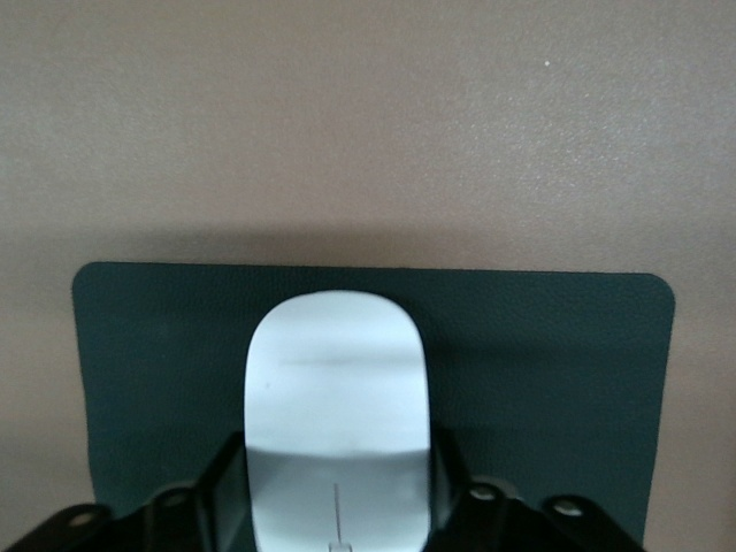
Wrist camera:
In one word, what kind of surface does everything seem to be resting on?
Table
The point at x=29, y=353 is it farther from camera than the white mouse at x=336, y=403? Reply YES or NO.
YES
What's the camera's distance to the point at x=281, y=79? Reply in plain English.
14.0 centimeters.
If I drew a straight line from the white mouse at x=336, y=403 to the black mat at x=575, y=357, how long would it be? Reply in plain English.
I get 8.1 centimeters.
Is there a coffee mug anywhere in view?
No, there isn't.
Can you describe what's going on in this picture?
A smooth white computer mouse sits on a dark green, leather-like mat with rounded corners. The mat lies on a plain beige surface, and black gripper fingers reach in from the bottom on either side of the mouse.
